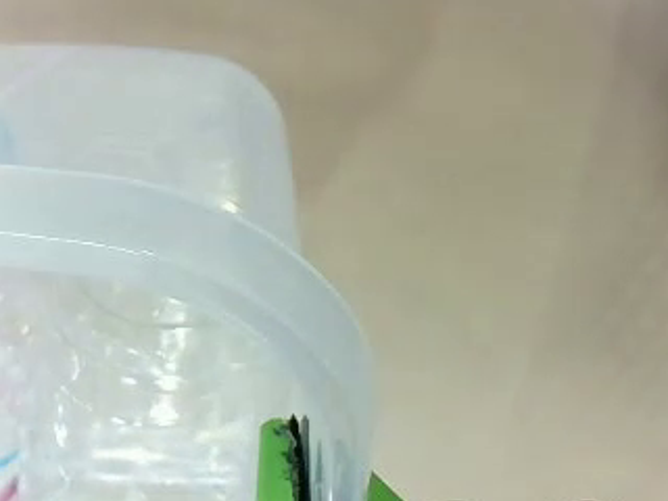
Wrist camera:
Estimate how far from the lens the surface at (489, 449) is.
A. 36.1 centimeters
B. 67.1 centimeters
A
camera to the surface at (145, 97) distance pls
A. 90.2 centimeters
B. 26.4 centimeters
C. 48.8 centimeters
B
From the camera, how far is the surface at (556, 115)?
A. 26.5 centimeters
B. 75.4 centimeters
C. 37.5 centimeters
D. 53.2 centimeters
A
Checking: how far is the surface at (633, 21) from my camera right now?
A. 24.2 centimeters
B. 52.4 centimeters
A
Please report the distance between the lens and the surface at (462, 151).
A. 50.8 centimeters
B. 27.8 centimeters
B
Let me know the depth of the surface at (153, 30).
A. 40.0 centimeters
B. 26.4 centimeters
B
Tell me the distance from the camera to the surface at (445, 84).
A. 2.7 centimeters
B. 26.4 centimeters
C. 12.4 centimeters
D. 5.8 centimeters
B
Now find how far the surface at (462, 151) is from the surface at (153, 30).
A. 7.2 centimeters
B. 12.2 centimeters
B
